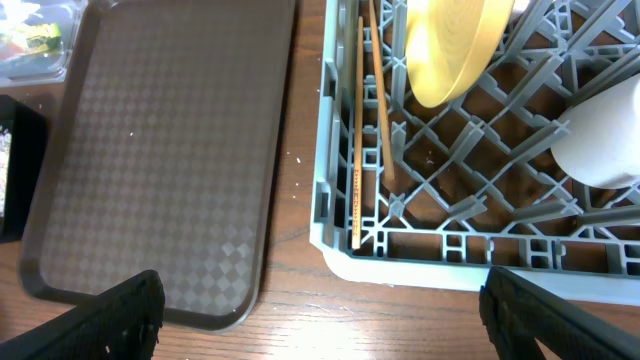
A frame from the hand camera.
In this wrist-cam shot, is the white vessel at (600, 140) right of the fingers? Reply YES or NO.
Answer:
YES.
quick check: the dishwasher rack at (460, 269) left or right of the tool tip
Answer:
Confirmed: right.
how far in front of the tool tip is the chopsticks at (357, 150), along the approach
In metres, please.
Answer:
0.228 metres forward.
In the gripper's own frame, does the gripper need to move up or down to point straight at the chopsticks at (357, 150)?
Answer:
The gripper should go down.
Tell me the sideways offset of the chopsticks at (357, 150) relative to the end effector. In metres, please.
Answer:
0.038 metres to the right.
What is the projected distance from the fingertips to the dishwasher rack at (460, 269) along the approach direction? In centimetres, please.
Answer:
It's 14.1 centimetres.
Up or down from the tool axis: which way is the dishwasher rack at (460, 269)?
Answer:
You'd move down.
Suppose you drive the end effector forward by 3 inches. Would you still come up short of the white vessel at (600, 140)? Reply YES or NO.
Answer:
YES.
